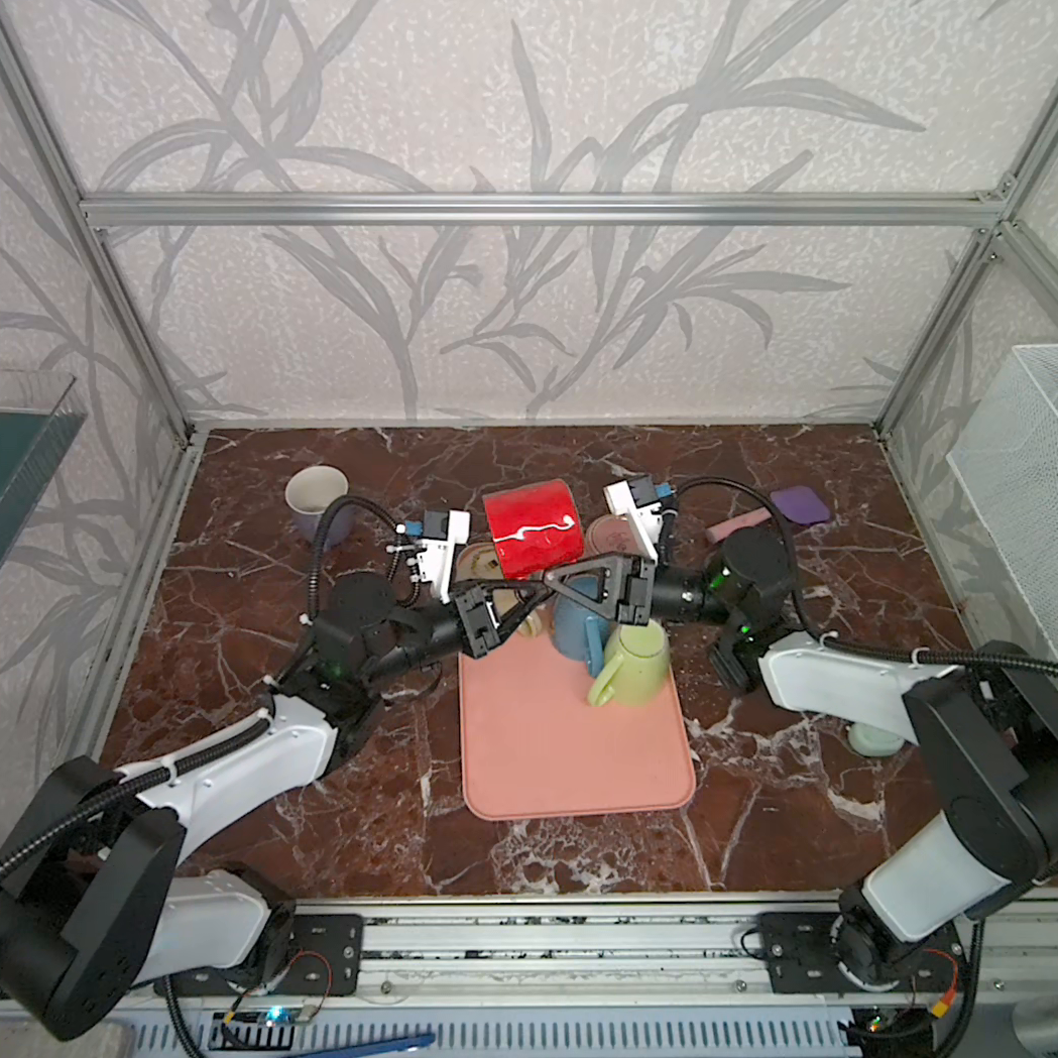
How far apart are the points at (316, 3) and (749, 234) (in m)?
0.617
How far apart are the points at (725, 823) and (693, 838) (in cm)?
4.3
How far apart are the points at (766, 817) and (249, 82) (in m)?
1.038
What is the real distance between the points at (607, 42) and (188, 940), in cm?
95.7
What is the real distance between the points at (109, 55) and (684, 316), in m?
0.808
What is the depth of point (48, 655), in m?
0.934
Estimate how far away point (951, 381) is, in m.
1.128
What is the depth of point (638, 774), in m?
0.867
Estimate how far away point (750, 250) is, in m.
1.050
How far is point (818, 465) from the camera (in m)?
1.196
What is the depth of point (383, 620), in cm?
62.4
